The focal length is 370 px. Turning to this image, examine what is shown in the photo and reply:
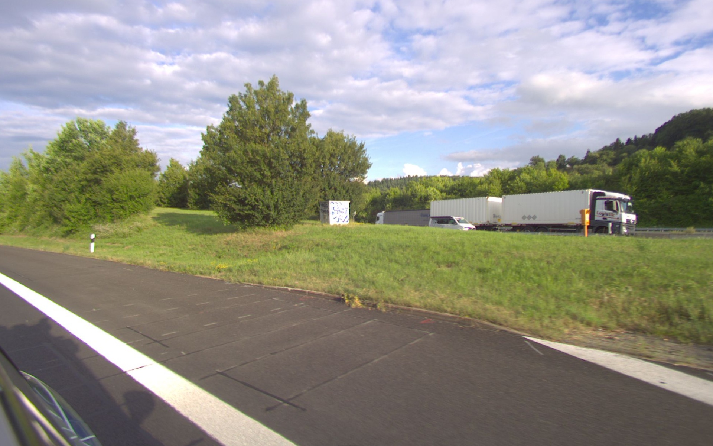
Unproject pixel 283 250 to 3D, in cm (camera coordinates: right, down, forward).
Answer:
(-283, 117, 1566)

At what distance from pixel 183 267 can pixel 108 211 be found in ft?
76.6

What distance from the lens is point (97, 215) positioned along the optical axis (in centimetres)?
3109

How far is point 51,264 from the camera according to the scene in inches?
614

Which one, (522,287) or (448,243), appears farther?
(448,243)

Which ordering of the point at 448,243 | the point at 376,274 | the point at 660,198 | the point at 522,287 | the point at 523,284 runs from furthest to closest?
the point at 660,198
the point at 448,243
the point at 376,274
the point at 523,284
the point at 522,287

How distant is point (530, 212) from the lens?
106 feet

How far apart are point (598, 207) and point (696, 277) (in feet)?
82.0

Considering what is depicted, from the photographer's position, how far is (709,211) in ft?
162

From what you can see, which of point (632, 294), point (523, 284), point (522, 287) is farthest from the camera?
point (523, 284)

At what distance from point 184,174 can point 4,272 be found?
45751 millimetres

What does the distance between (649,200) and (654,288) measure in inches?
2549

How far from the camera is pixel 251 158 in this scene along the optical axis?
17055 mm

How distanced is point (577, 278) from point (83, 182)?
38019 millimetres

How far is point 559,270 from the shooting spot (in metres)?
8.08

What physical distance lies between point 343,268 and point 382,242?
4916mm

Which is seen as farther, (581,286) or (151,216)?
(151,216)

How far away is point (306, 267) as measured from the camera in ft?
33.9

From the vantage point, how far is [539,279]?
7285 millimetres

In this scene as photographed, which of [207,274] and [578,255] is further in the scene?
[207,274]

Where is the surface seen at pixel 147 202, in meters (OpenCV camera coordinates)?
(-17.06, -1.62, 31.07)

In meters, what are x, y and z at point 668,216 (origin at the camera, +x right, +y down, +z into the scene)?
(45.86, -0.68, 53.57)

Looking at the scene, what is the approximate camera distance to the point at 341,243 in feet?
47.8
